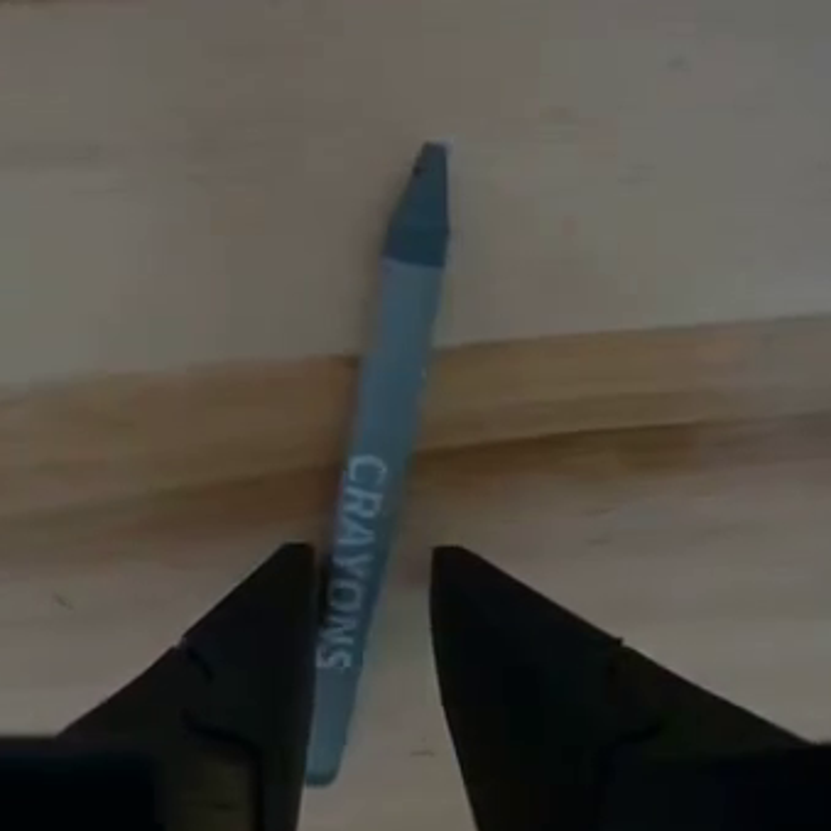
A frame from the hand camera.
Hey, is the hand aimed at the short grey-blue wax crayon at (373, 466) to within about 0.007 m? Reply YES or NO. NO
